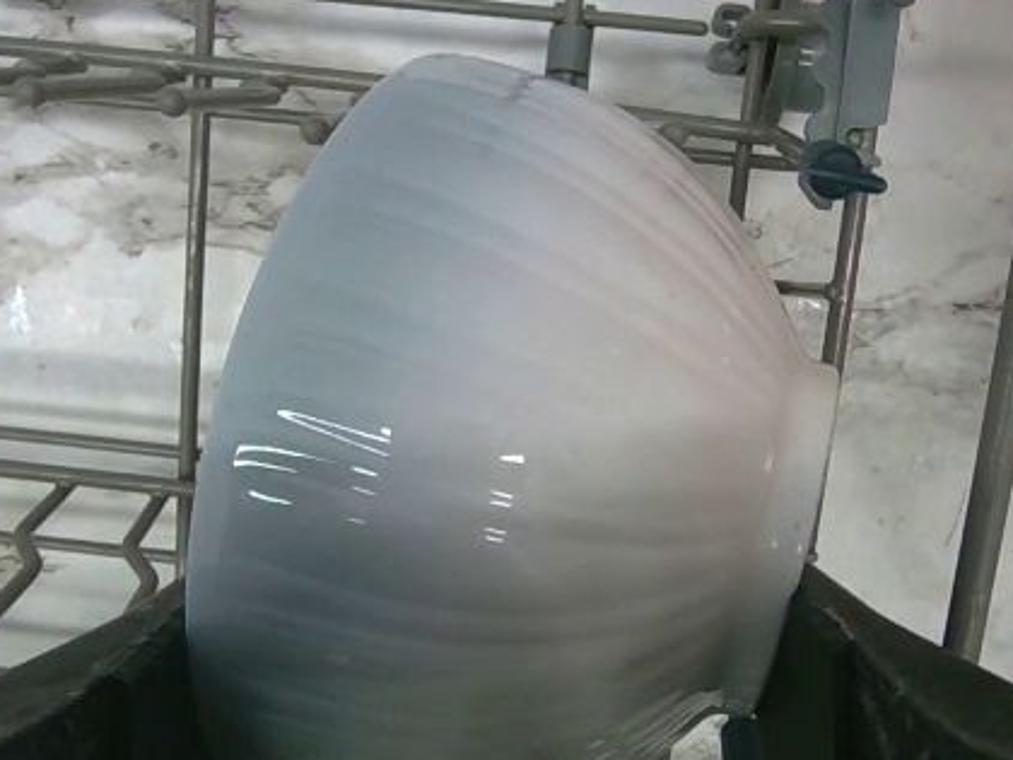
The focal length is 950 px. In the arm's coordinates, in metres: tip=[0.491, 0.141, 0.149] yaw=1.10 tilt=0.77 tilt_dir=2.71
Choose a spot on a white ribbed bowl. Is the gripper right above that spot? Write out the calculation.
White ribbed bowl: pixel (500, 507)
Going straight down, the gripper lands at: (518, 565)
Gap right in the image: about 0.003 m
Gap up in the image: about 0.017 m
Image right, in the arm's axes = (cos(yaw), sin(yaw)) = (cos(1.10), sin(1.10)) = (0.454, 0.891)
Image up, in the arm's axes = (-sin(yaw), cos(yaw)) = (-0.891, 0.454)
Move = gap right * image right + gap up * image up = 0.003 * (0.454, 0.891) + 0.017 * (-0.891, 0.454) = (-0.014, 0.010) m
Goal = tip + move = (0.491, 0.141) + (-0.014, 0.010) = (0.477, 0.151) m
Length of the move = sqrt((-0.014)^2 + 0.010^2) = 0.017 m
Lined up (within 0.02 m)? 0.017 < 0.02, so yes
